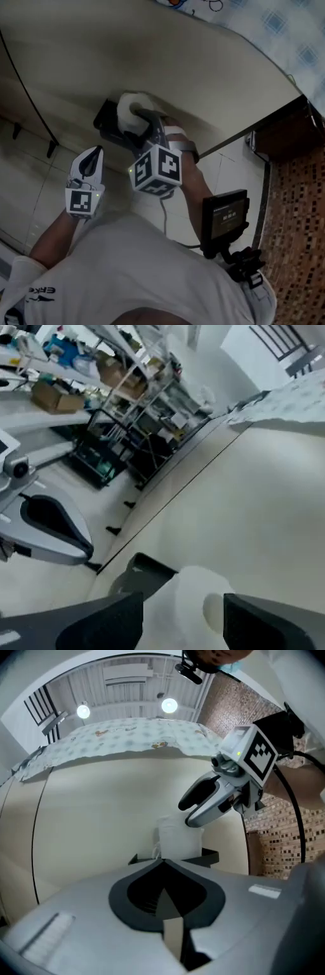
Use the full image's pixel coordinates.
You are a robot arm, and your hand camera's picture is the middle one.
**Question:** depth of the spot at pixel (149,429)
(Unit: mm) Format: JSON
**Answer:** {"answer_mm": 3214}

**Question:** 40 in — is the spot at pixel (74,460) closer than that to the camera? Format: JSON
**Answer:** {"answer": false}

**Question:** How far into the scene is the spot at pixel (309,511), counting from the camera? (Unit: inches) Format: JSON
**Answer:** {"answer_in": 5.1}

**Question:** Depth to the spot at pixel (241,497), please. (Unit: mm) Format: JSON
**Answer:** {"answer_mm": 267}

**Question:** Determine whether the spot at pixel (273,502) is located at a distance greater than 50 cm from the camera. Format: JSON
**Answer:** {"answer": false}

